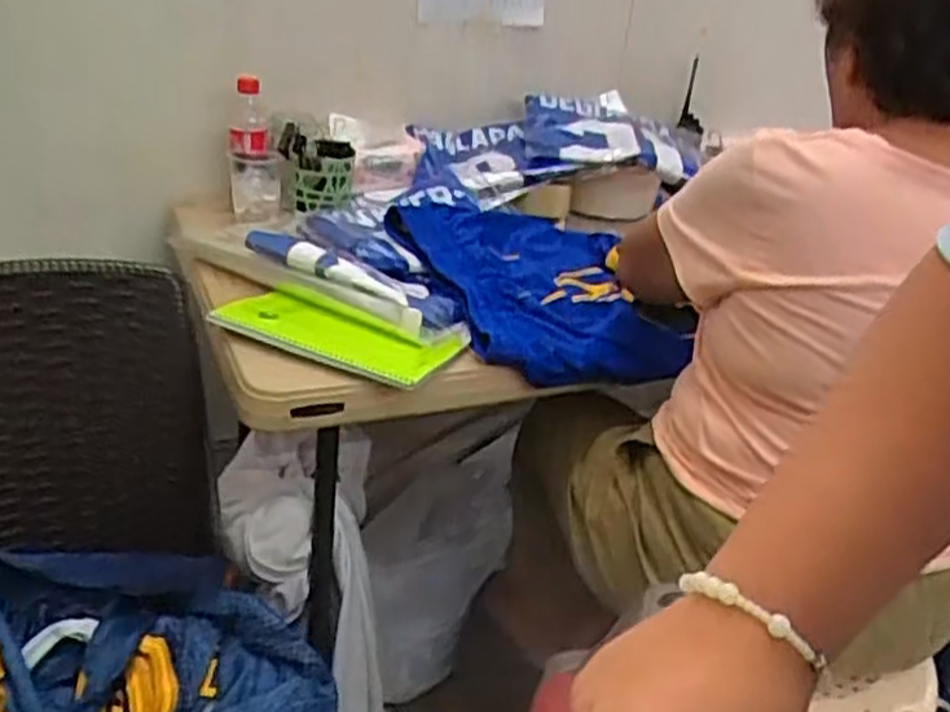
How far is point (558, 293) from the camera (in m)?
1.107
